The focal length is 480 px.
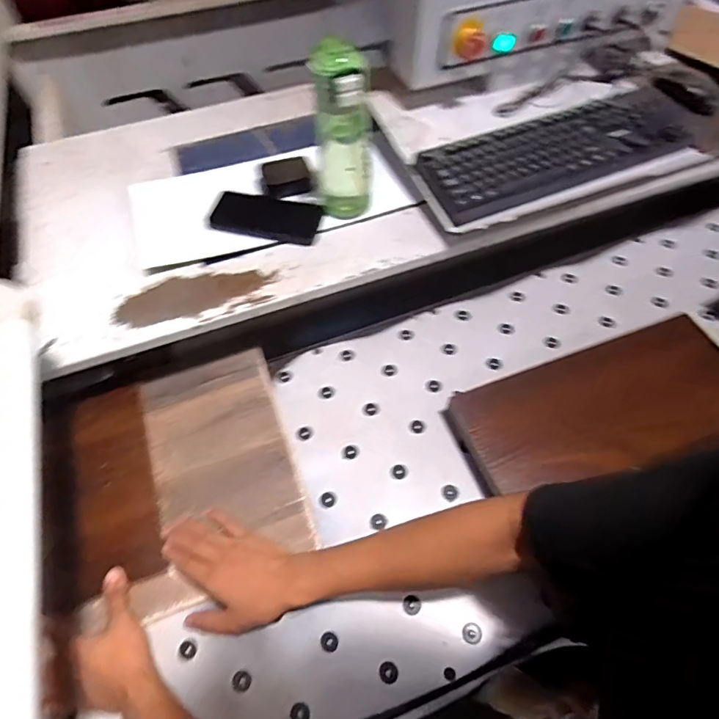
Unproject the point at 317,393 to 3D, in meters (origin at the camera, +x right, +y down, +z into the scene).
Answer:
(-0.063, 0.051, 0.711)

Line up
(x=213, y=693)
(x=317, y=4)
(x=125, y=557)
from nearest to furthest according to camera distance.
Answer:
(x=213, y=693)
(x=125, y=557)
(x=317, y=4)

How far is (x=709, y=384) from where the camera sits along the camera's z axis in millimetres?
599

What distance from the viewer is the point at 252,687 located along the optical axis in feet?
1.707

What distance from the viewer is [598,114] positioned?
72.9 centimetres

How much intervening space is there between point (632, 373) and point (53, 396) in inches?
30.49

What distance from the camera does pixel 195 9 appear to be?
1030 millimetres

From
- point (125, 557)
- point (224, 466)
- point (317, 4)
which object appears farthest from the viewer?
point (317, 4)

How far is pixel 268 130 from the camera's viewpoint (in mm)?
863

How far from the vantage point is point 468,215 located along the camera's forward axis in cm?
67.3

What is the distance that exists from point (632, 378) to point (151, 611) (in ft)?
2.180

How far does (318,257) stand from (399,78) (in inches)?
14.36

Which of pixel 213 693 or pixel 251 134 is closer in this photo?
pixel 213 693

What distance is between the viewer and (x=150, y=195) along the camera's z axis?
73.3 centimetres

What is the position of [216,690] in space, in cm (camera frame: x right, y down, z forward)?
(-15.4, 35.6, 51.5)

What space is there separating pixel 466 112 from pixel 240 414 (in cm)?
61.9

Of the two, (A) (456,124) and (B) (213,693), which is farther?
(A) (456,124)

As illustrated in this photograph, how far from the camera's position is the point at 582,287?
2.573ft

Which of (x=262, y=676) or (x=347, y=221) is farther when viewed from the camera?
(x=347, y=221)

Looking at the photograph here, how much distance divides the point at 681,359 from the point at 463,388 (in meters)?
0.282

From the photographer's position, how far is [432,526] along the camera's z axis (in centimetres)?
48.8

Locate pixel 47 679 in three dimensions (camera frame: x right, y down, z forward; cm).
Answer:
(-32.9, 33.6, 50.4)

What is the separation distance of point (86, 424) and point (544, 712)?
61.6 centimetres
